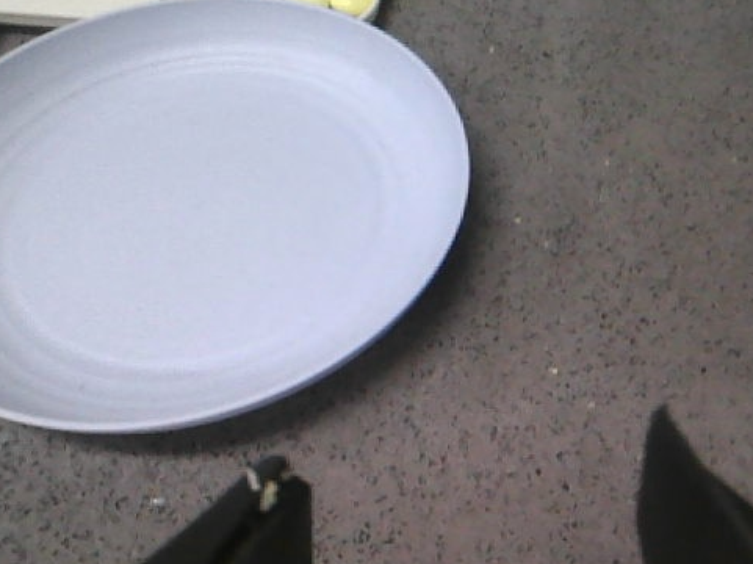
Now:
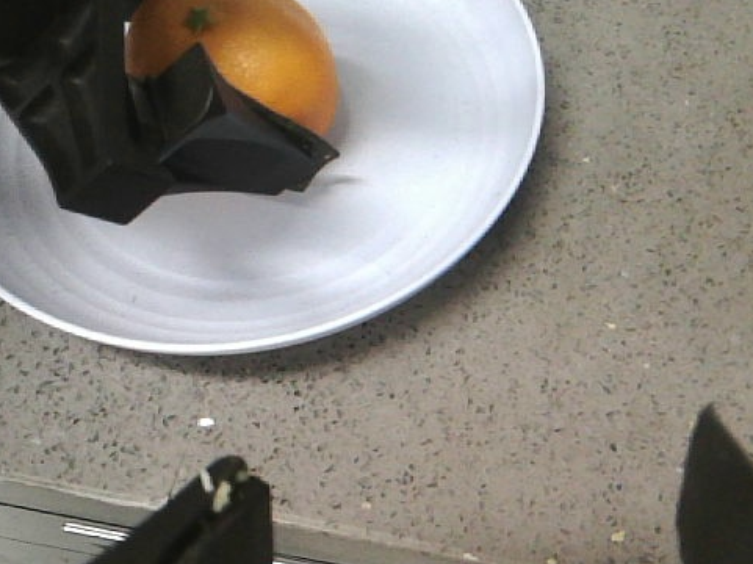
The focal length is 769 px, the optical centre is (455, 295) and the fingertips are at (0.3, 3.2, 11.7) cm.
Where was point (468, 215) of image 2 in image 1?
[406, 279]
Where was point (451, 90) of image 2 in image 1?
[384, 167]
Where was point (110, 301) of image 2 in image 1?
[57, 390]
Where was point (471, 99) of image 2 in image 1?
[404, 174]
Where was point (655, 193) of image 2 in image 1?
[585, 245]
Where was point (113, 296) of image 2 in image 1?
[59, 385]
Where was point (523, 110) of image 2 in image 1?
[452, 179]
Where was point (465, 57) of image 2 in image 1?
[395, 138]
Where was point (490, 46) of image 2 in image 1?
[418, 126]
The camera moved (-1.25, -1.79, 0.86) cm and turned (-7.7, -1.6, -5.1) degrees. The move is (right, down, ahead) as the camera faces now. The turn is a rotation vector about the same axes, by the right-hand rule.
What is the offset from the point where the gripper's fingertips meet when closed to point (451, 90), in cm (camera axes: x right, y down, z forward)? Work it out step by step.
Same point in image 1: (384, 167)
Lens distortion: small
Without the rotation = (384, 167) rotated by (7.7, 1.6, 5.1) degrees = (420, 53)
Parallax in y = 53 - 90 = -37 px
Pixels from centre = 53 - 295 = -242 px
Depth = (focal length × move down - pixels from centre × move ahead) / parallax = (769 × (-1.79) - (-242) × 0.86) / (-37) = (-1376.51 - (-208.12)) / (-37) = -1168.39 / (-37) = 31.6 cm
Right of the camera = (x - centre x) × depth / focal length = (451 - 455) × 31.6 / 769 = -0.2 cm
Down from the camera = (y - centre y) × depth / focal length = (90 - 295) × 31.6 / 769 = -8.4 cm
From the fingertips = (right, down, depth) - fingertips = (-0.2, -8.4, 31.6) - (0.3, 3.2, 11.7) = (-0.5, -11.6, 19.9) cm
Would closing now pinch that exact spot? no
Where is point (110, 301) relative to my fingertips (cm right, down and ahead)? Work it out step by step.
Same point in image 1: (57, 390)
Lens distortion: small
Without the rotation = (57, 390) rotated by (7.7, 1.6, 5.1) degrees = (83, 252)
Parallax in y = 252 - 301 = -49 px
Pixels from centre = 252 - 295 = -43 px
Depth = (focal length × move down - pixels from centre × move ahead) / parallax = (769 × (-1.79) - (-43) × 0.86) / (-49) = (-1376.51 - (-36.98)) / (-49) = -1339.53 / (-49) = 27.3 cm
Right of the camera = (x - centre x) × depth / focal length = (110 - 455) × 27.3 / 769 = -12.2 cm
Down from the camera = (y - centre y) × depth / focal length = (301 - 295) × 27.3 / 769 = 0.2 cm
From the fingertips = (right, down, depth) - fingertips = (-12.2, 0.2, 27.3) - (0.3, 3.2, 11.7) = (-12.5, -3.0, 15.6) cm
Would closing now pinch that exact spot? no
